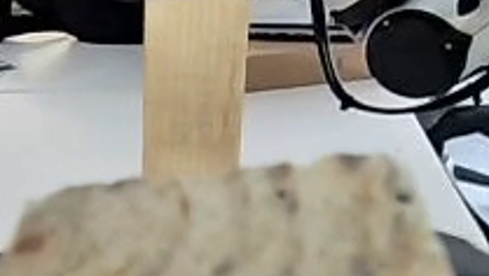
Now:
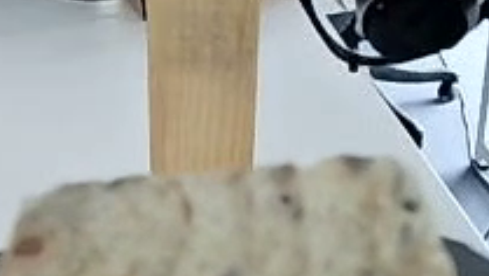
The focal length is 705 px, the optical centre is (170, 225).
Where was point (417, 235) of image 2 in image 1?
on the gripper
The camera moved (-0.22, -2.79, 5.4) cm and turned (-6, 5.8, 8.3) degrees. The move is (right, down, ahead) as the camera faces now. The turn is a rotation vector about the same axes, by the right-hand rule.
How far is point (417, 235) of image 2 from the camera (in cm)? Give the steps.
Same point in image 1: it moves with the camera, so can't triangulate
Depth ≈ 7.2 cm
